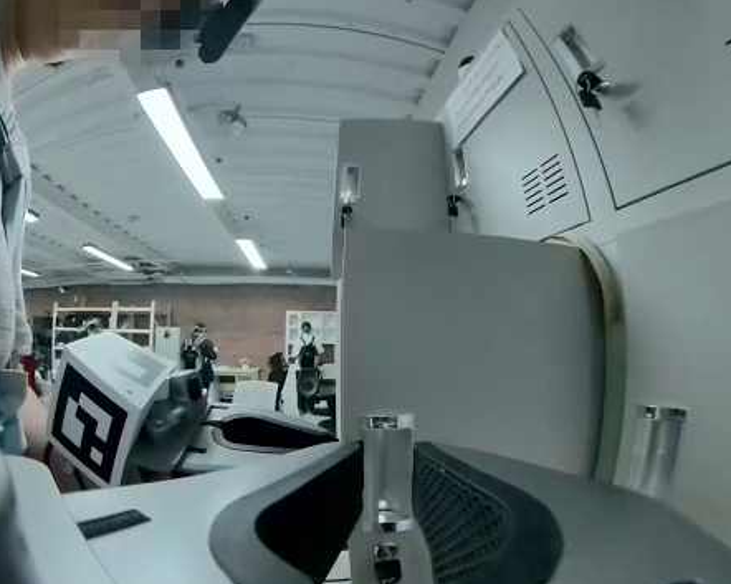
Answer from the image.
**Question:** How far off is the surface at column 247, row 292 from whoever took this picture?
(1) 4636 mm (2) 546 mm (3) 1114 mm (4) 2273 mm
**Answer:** (1) 4636 mm

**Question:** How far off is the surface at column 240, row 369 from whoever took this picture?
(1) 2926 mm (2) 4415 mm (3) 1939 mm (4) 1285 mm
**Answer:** (2) 4415 mm

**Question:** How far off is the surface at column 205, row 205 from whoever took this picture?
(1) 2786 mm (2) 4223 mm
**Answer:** (1) 2786 mm

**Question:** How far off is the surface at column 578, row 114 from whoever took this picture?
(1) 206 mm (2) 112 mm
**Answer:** (1) 206 mm

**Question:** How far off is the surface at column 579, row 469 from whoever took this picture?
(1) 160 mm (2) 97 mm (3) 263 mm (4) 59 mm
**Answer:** (1) 160 mm

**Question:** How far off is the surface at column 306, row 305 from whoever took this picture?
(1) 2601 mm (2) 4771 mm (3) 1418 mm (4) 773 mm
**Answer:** (2) 4771 mm

